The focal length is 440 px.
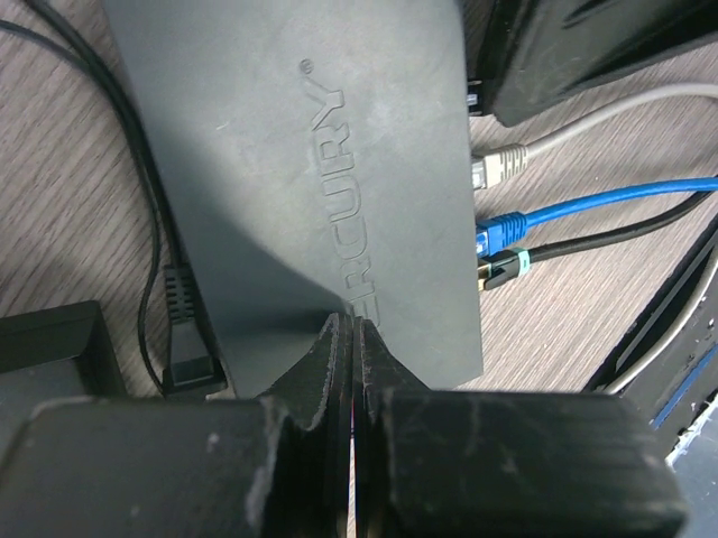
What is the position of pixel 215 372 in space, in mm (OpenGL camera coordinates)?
(-47, -33, -143)

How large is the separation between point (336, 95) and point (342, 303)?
0.066m

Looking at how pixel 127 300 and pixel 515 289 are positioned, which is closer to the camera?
pixel 127 300

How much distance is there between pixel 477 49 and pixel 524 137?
0.044 metres

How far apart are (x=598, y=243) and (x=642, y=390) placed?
0.516ft

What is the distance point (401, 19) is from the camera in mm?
126

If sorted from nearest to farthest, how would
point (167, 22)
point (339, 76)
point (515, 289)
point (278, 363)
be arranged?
1. point (167, 22)
2. point (339, 76)
3. point (278, 363)
4. point (515, 289)

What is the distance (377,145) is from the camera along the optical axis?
0.137 m

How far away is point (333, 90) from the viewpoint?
12.6cm

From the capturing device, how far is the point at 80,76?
12.1 cm

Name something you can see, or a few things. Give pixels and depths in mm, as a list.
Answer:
- switch (303, 168): 130 mm

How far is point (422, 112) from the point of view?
0.140m

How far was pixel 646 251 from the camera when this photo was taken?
0.259 metres

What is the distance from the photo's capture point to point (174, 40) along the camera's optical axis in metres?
0.107

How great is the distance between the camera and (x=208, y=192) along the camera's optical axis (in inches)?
4.80

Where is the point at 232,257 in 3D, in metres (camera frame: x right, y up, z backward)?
(-0.038, 0.004, -0.131)
